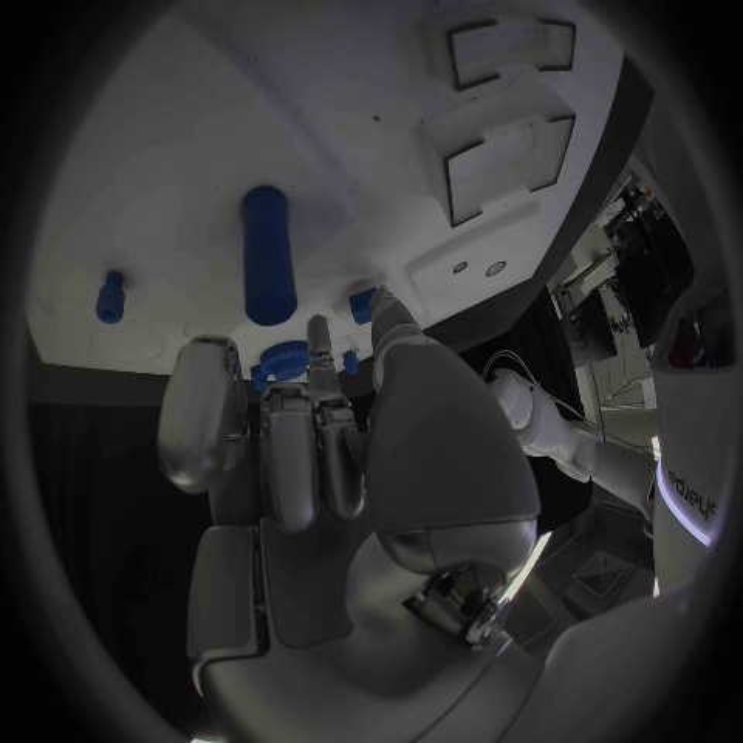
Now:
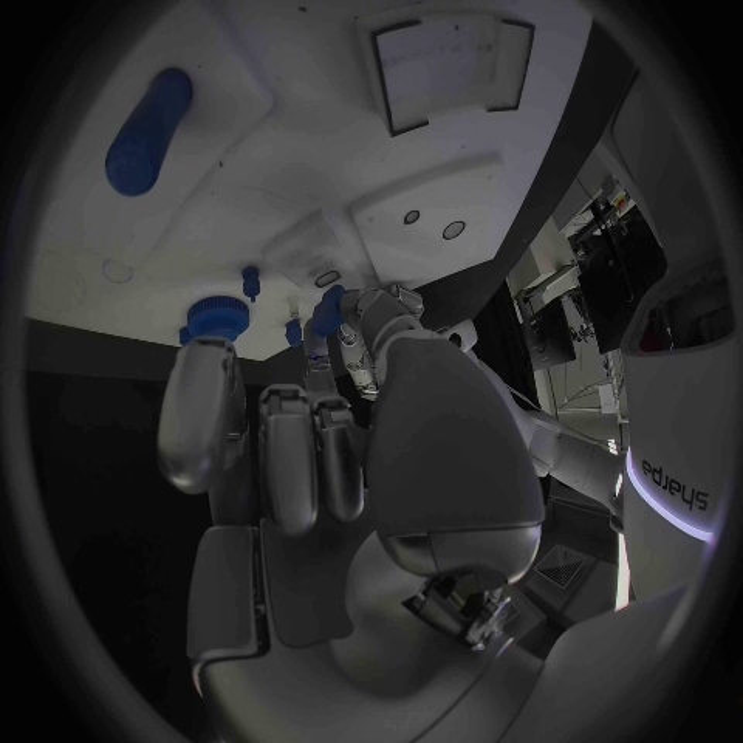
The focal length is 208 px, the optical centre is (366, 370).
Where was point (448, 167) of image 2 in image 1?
[492, 225]
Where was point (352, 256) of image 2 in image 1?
[407, 302]
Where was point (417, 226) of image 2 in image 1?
[464, 272]
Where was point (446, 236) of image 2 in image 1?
[489, 273]
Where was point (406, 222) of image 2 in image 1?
[455, 271]
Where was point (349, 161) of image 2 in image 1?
[409, 235]
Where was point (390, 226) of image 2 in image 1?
[442, 277]
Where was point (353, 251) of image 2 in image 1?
[408, 296]
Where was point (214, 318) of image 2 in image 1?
[285, 360]
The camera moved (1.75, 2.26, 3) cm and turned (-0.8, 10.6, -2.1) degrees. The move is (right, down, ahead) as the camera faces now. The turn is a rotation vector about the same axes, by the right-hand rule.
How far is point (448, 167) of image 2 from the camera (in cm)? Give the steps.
Same point in image 1: (492, 225)
Lens distortion: too large to triangulate
Depth by eye ≈ 10.6 cm
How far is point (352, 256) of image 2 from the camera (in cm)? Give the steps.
Same point in image 1: (407, 302)
Lens distortion: too large to triangulate
Depth by eye ≈ 17.2 cm
